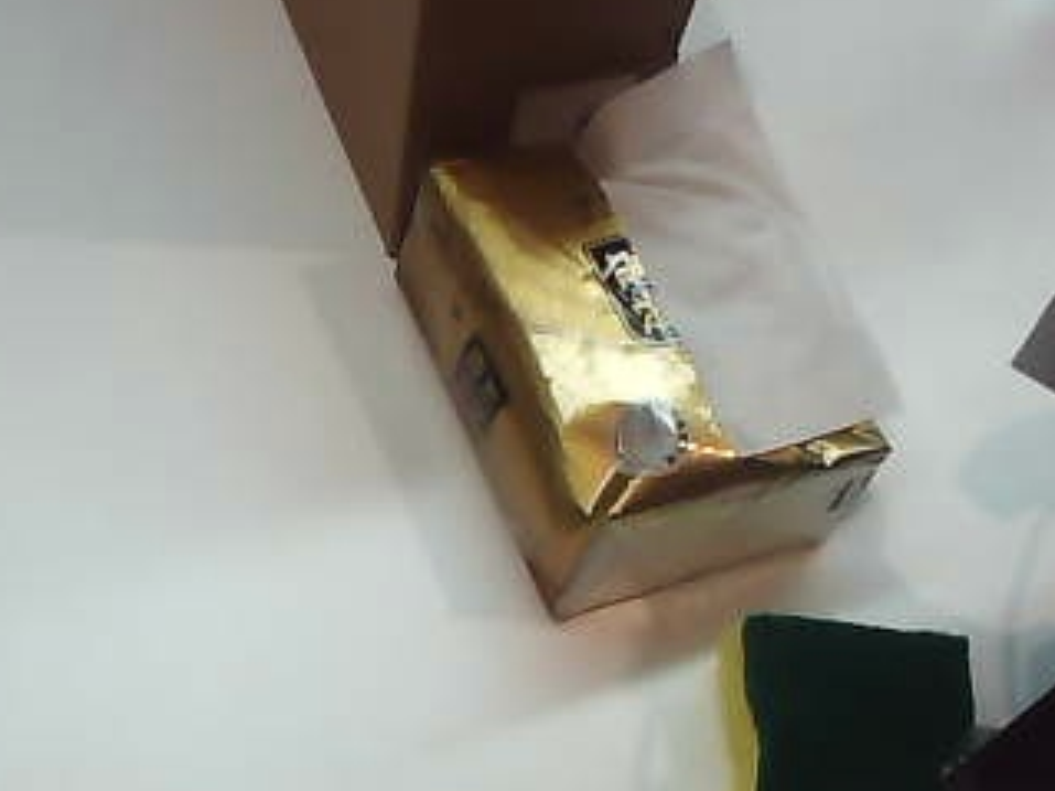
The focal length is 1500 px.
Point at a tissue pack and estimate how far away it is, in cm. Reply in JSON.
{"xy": [623, 484], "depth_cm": 41.9}
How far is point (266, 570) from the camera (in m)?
0.45
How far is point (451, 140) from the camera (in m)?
0.47
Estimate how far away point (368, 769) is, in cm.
43.0
